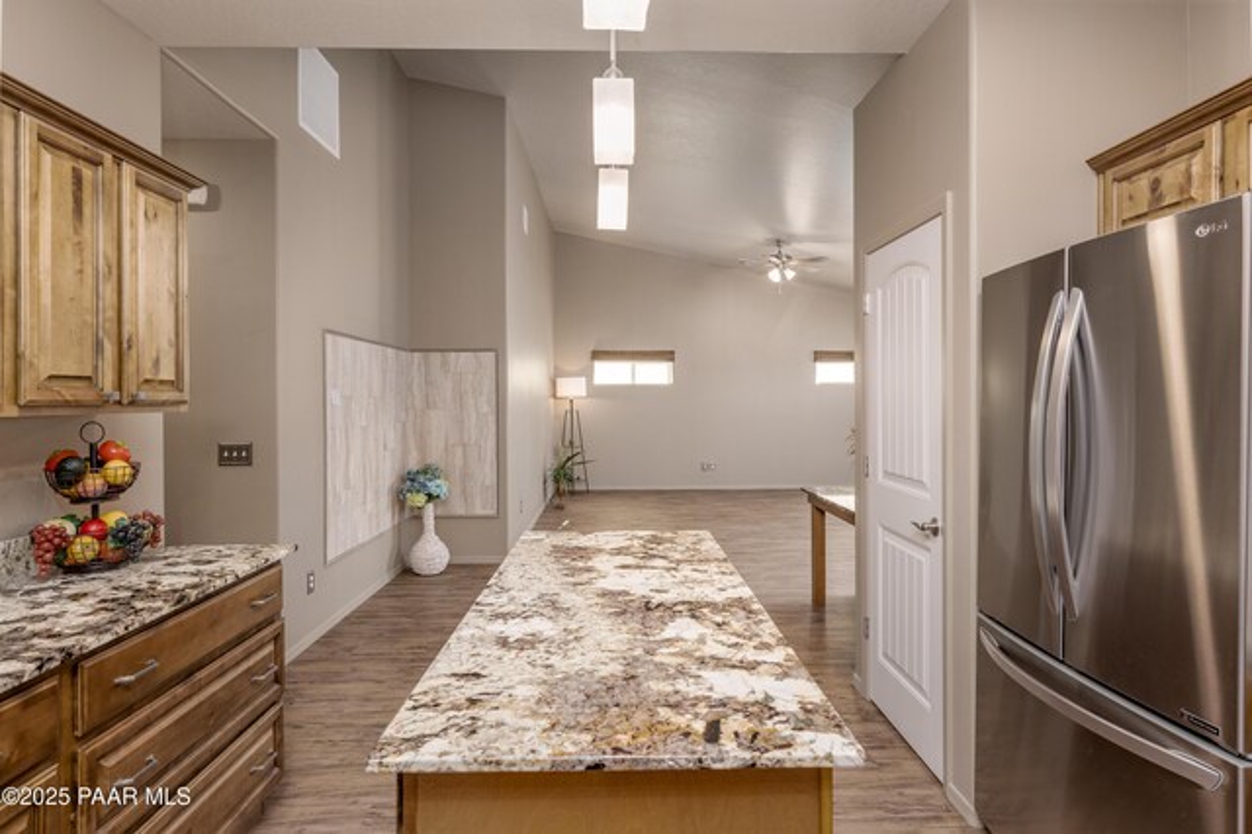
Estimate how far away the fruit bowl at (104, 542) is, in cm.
192.3
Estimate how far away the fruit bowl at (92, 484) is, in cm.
201.6
